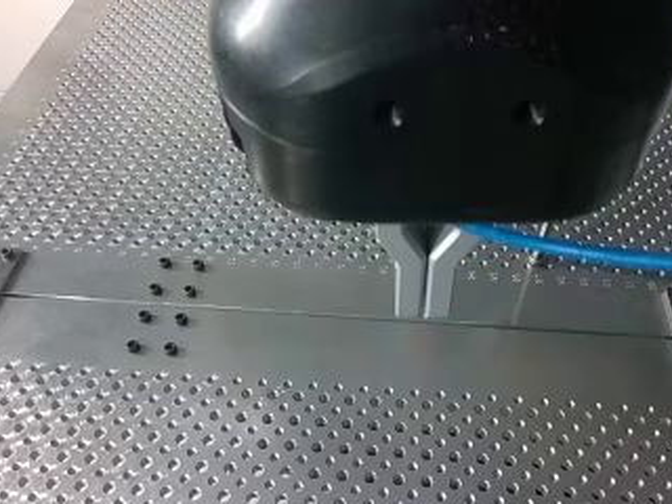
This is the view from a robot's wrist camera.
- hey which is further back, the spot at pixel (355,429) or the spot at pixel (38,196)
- The spot at pixel (38,196) sits farther back.
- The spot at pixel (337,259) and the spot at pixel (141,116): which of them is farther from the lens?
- Probably the spot at pixel (141,116).
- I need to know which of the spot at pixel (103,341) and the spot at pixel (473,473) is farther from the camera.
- I'd go with the spot at pixel (103,341).
